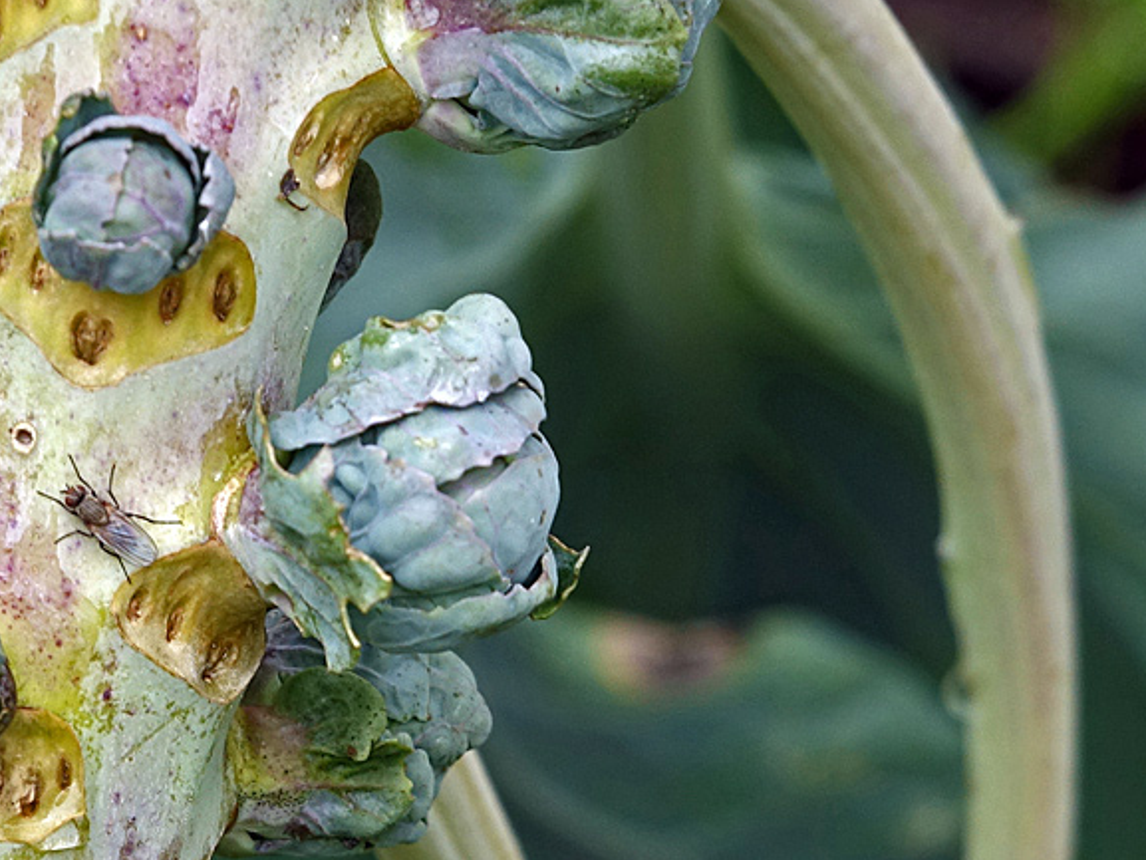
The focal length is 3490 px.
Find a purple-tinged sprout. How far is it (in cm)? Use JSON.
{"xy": [408, 491], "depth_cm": 28.7}
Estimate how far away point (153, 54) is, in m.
0.30
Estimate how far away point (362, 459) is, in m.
0.29
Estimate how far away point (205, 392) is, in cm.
30.1
